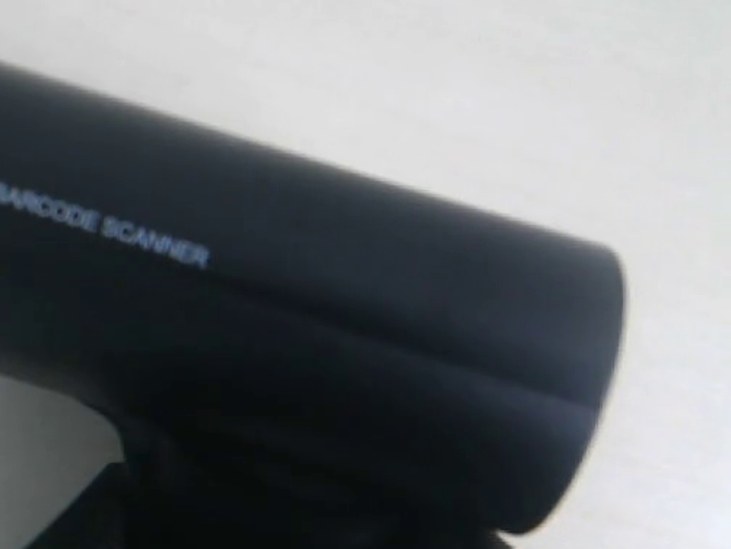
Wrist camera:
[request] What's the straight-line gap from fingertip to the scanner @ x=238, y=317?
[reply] It measures 4.1 cm.
